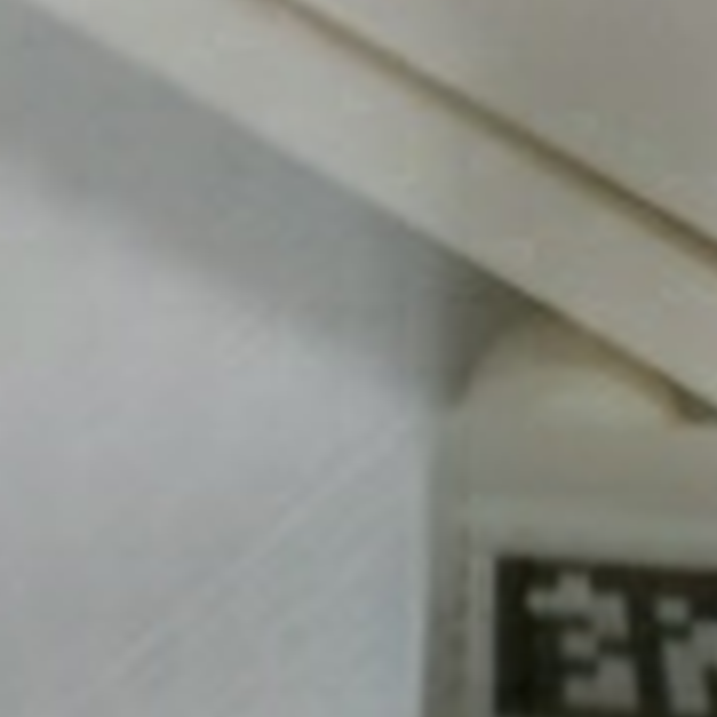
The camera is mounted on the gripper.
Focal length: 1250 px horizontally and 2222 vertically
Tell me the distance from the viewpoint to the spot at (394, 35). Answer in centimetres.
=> In camera coordinates, the spot at (394, 35) has a depth of 12.2 cm.
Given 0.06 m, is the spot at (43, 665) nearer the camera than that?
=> no
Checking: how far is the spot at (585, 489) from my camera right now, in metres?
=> From where the picture was taken, the spot at (585, 489) is about 0.098 m away.
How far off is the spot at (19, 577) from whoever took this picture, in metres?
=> The depth of the spot at (19, 577) is 0.160 m.
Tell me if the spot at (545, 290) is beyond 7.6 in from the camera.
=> no
